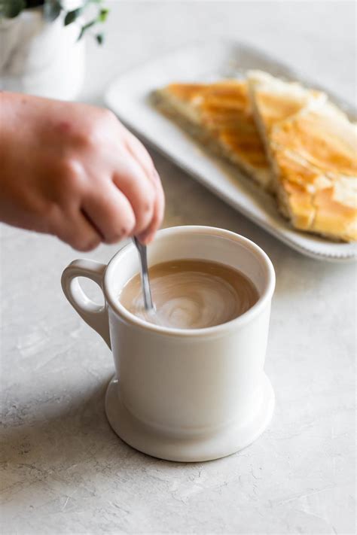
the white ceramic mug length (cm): 11.9
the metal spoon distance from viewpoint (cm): 57.0
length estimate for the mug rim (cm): 8.5
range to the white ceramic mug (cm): 54.6
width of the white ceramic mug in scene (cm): 8.1
